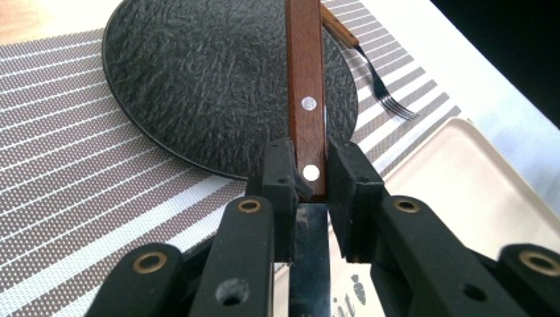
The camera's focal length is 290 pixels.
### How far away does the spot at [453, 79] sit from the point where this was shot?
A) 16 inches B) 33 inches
A) 16 inches

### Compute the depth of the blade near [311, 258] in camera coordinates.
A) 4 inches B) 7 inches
A) 4 inches

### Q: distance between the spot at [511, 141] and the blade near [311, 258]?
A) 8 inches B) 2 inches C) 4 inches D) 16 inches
D) 16 inches

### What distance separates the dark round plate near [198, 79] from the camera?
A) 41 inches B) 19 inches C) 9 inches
C) 9 inches

